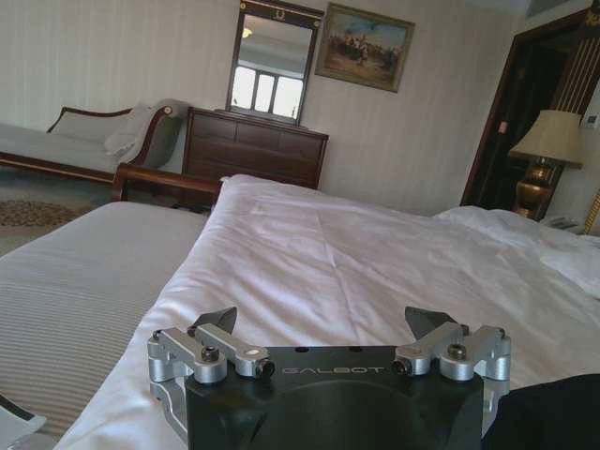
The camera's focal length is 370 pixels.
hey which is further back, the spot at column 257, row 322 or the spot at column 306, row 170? the spot at column 306, row 170
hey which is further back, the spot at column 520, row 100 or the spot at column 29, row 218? the spot at column 520, row 100
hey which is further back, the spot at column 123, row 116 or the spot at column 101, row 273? the spot at column 123, row 116
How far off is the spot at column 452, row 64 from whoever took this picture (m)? around 3.42 metres
